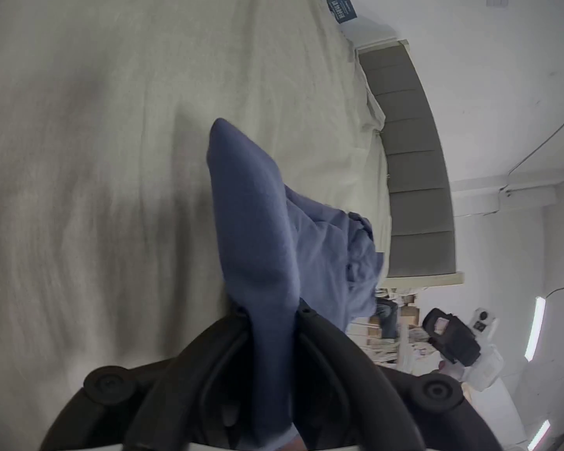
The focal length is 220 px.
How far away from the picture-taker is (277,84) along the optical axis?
0.572 ft

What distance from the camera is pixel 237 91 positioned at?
0.425 feet

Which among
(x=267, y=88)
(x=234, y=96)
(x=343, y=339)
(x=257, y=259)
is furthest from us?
(x=267, y=88)

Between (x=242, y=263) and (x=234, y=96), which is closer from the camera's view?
(x=242, y=263)

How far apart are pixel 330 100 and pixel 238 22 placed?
9.44 inches

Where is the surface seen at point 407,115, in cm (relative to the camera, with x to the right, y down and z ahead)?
(54.0, -45.9, 76.5)

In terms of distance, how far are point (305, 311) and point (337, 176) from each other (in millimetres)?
271

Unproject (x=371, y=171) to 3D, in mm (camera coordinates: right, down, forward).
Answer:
(267, -157, 614)

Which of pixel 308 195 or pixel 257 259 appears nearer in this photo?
pixel 257 259

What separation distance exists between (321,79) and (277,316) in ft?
1.128

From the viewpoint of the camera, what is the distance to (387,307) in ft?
5.973

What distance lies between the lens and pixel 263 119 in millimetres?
157

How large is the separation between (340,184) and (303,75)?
17.6 centimetres

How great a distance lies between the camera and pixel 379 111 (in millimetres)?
770

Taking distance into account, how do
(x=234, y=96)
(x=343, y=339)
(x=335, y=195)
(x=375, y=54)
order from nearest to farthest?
(x=343, y=339)
(x=234, y=96)
(x=335, y=195)
(x=375, y=54)

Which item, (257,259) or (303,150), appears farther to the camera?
(303,150)

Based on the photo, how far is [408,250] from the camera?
0.746 meters

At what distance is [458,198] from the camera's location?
4.303 meters

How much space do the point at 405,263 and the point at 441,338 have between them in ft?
1.948

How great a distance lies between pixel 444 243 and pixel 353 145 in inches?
22.34

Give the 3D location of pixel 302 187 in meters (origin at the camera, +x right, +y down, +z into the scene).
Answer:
(0.021, -0.038, 0.219)

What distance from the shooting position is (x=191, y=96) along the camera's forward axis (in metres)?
0.098

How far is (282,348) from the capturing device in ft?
0.278
